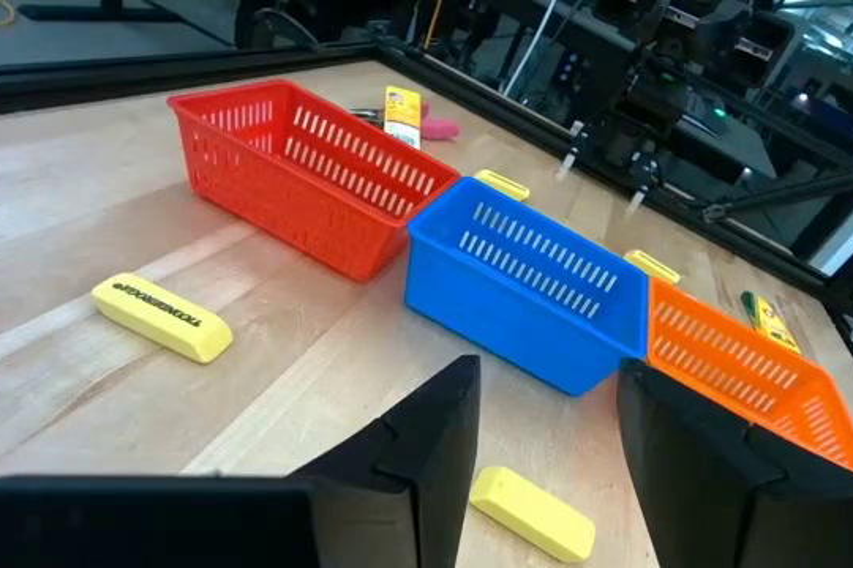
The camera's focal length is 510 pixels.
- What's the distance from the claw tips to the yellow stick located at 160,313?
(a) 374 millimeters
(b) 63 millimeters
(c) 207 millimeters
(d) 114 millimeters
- c
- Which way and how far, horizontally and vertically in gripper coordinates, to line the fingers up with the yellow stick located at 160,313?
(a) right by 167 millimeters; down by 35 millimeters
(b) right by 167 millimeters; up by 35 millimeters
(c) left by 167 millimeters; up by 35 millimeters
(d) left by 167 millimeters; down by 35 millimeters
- d
